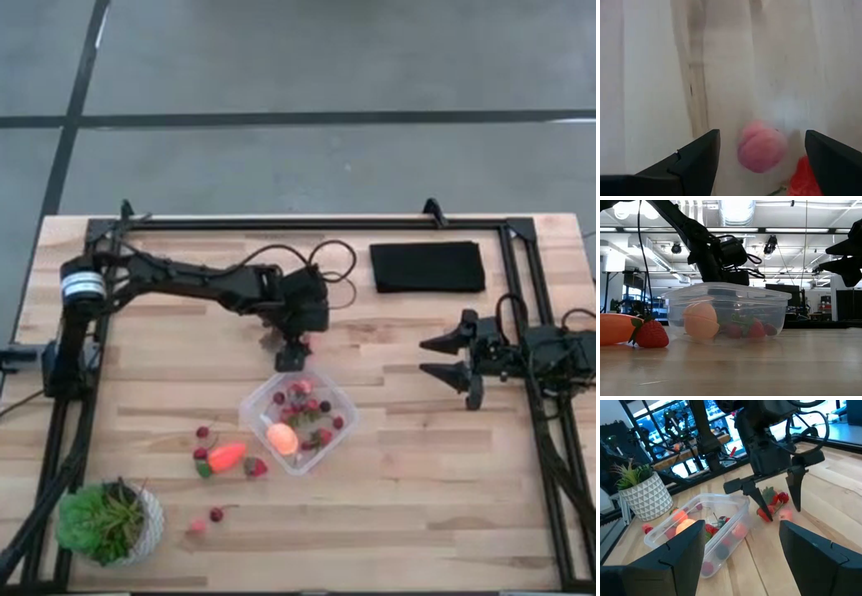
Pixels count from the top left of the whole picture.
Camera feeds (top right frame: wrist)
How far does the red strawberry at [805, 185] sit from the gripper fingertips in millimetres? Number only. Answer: 34
